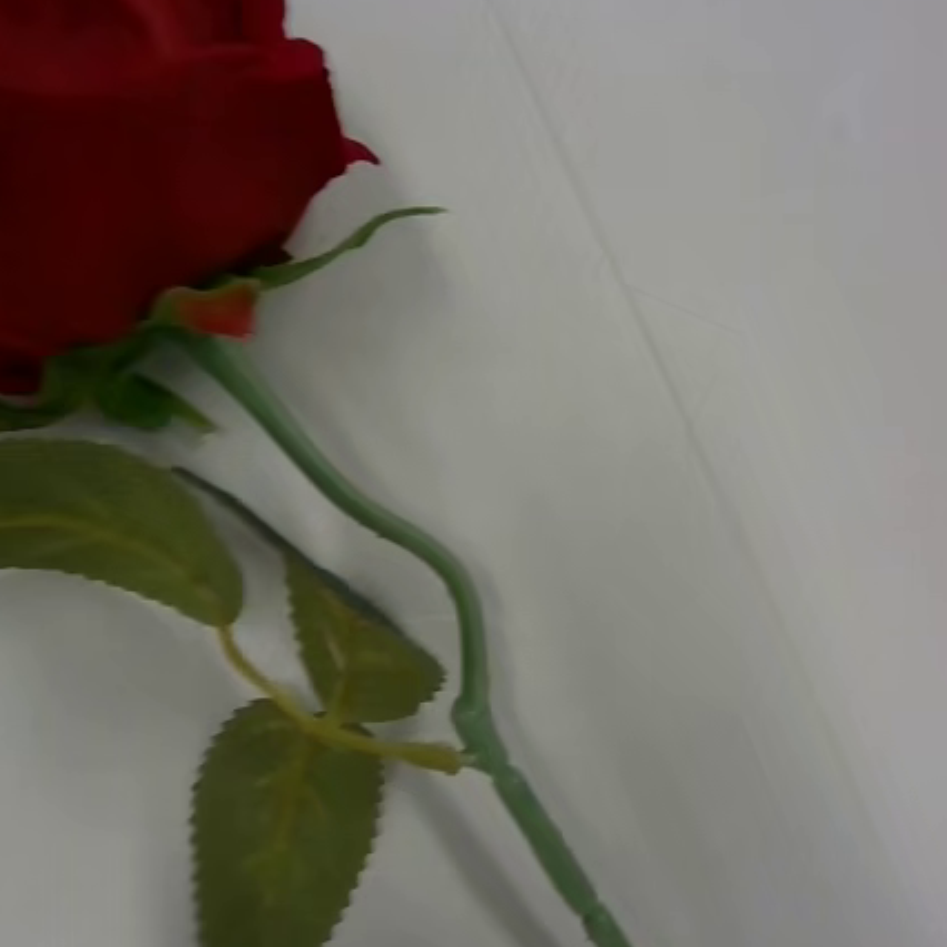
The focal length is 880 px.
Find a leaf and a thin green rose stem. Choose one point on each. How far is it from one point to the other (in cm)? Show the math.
Leaf: at (281, 839), depth: about 15.3 cm
Thin green rose stem: at (474, 719), depth: about 16.6 cm
Offset across the image: about 4.0 cm
Depth offset = 16.6 - 15.3 = 1.3 cm
Distance = sqrt(offset across the image^2 + depth offset^2) = sqrt(4.0^2 + 1.3^2) = 4.2 cm
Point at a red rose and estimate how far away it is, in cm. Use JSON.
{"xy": [70, 96], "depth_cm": 9.0}
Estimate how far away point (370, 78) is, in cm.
17.1
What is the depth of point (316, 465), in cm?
16.2
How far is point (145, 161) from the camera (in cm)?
9.8
